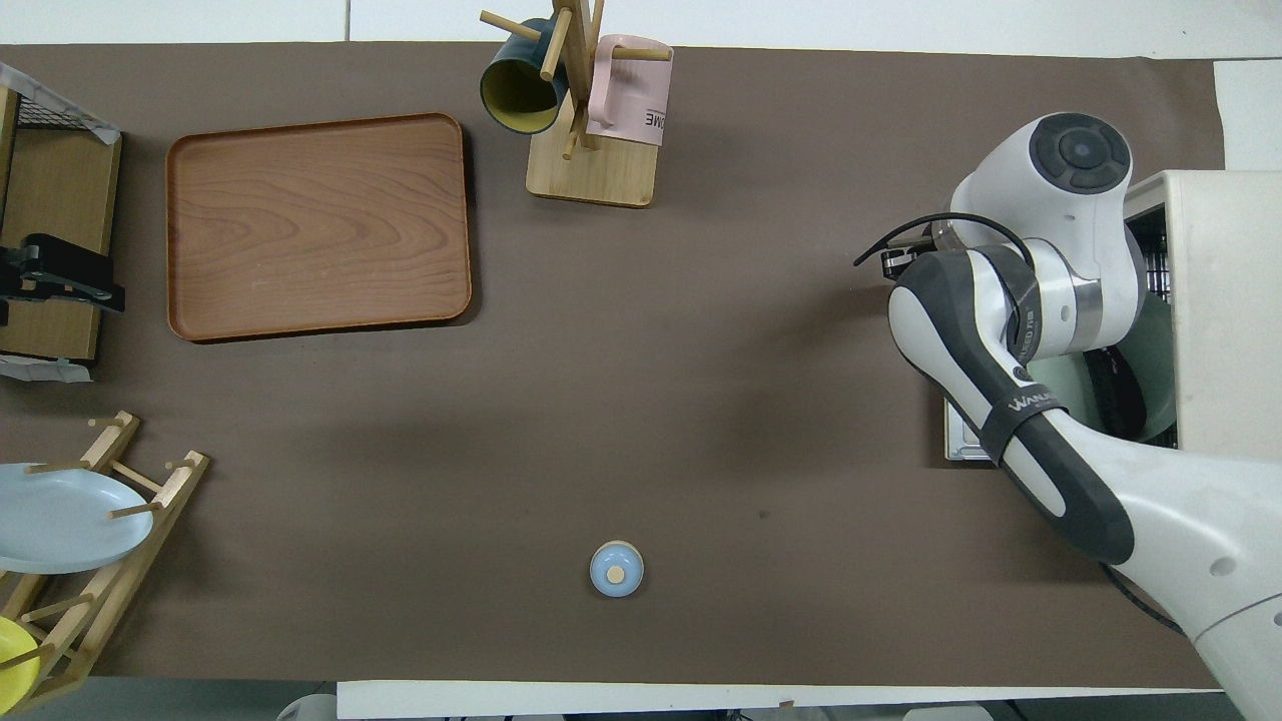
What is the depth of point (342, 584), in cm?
81.7
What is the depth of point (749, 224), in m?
0.870
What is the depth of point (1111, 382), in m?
0.736
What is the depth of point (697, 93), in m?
0.885
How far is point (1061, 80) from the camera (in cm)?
88.6
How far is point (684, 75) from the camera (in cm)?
88.5
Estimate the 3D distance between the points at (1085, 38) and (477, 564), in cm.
102.9
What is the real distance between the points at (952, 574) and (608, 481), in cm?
43.6
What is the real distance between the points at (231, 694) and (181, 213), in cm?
124.1
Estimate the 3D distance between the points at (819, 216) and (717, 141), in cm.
16.3
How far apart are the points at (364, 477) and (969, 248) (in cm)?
70.9
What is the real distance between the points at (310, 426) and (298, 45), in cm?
49.4
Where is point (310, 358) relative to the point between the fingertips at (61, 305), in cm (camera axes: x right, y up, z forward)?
5.2, -4.1, 30.3
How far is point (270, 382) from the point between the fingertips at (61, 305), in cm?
31.0
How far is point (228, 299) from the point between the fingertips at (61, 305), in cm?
31.3
